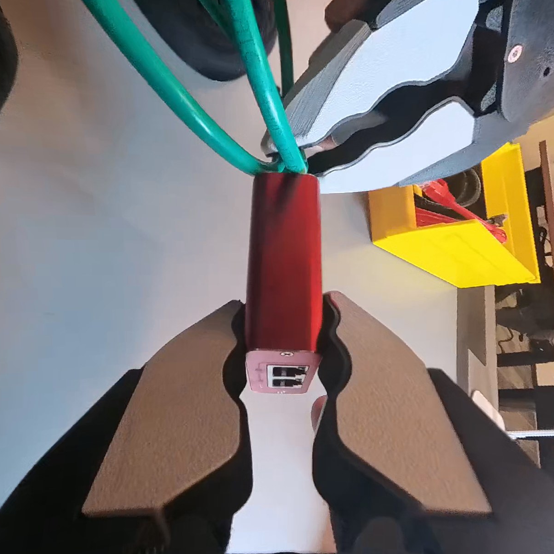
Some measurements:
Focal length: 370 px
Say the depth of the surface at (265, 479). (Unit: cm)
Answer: 21.8 centimetres
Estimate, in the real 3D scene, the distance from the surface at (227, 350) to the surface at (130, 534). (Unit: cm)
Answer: 4.9 centimetres
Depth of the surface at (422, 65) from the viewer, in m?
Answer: 0.152 metres
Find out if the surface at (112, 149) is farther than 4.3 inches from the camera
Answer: Yes
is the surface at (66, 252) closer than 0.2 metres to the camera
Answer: Yes
